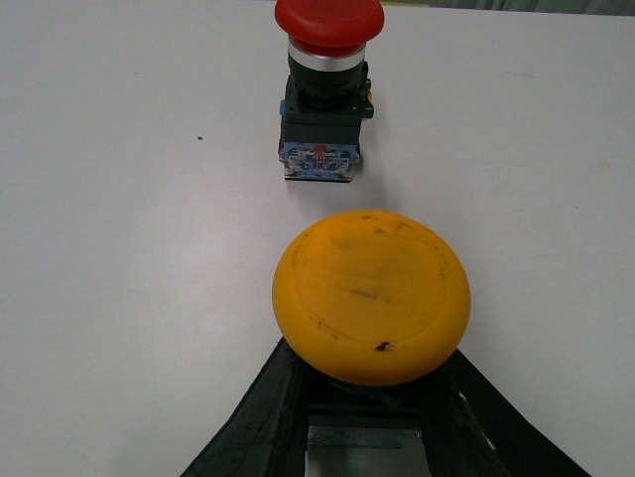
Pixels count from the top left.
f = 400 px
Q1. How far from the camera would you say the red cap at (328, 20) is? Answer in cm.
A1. about 12.7 centimeters

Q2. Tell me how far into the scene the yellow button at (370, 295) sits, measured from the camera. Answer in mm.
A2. about 70 millimeters

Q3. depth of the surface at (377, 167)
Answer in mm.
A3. about 192 millimeters

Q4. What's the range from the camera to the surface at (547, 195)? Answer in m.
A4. about 0.190 meters

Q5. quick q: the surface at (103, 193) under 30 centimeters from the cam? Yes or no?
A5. yes

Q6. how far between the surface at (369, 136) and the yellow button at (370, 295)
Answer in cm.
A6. about 14.9 centimeters

